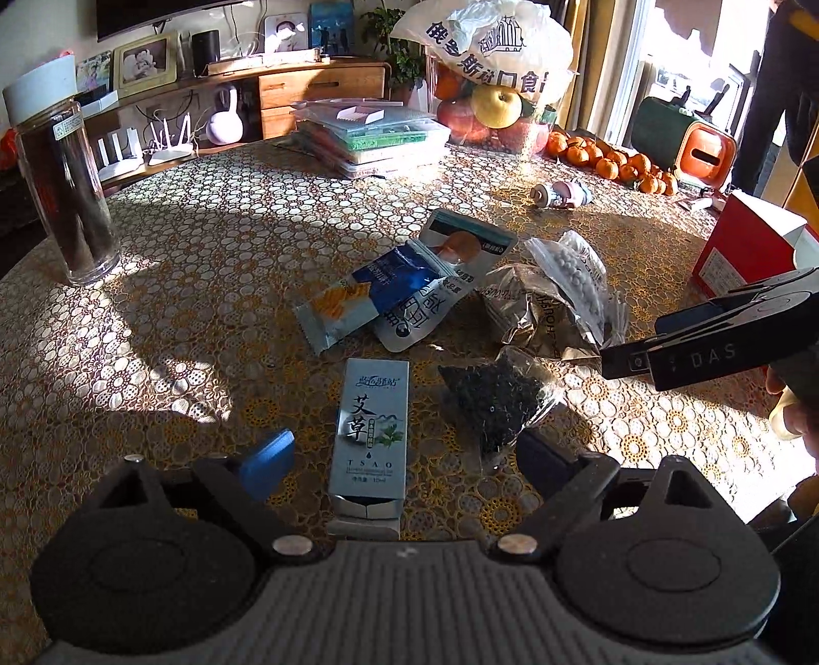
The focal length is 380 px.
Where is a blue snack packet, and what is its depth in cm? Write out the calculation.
Position in the image: (388, 280)
Edges: (304, 331), (434, 254)
Span in the image = sqrt((434 - 304)^2 + (331 - 254)^2) = 151 px
Real span: about 9.6 cm
Distance from the camera = focal length * real span / span in the image = 380 * 9.6 / 151 = 24.2 cm
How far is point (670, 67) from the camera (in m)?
1.126
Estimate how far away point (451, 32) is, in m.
0.293
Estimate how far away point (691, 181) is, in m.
0.528
